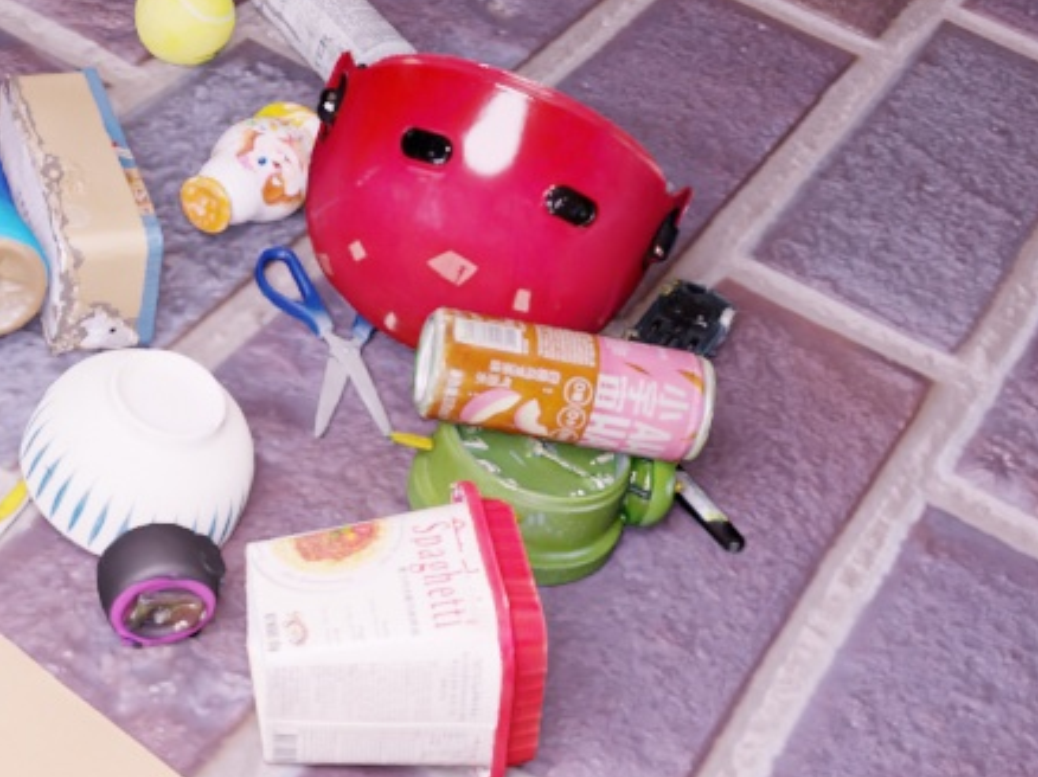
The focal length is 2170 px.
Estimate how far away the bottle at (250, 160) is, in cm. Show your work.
Opposite edges: (181, 206), (319, 127)
Actual span ~ 9.5 cm
Span in pixels = sqrt((319 - 181)**2 + (206 - 127)**2) = 159 px
Depth = focal length * actual span / span in pixels = 2170 * 9.5 / 159 = 129.7 cm
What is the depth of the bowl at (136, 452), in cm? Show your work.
Opposite edges: (18, 452), (254, 452)
Actual span ~ 11.7 cm
Span in pixels = 254 - 18 = 236 px
Depth = focal length * actual span / span in pixels = 2170 * 11.7 / 236 = 107.6 cm
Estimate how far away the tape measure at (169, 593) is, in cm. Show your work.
Opposite edges: (96, 583), (222, 583)
Actual span ~ 5.9 cm
Span in pixels = 222 - 96 = 126 px
Depth = focal length * actual span / span in pixels = 2170 * 5.9 / 126 = 101.6 cm
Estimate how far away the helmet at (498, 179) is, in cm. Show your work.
Opposite edges: (307, 196), (691, 196)
Actual span ~ 20.8 cm
Span in pixels = 691 - 307 = 384 px
Depth = focal length * actual span / span in pixels = 2170 * 20.8 / 384 = 117.5 cm
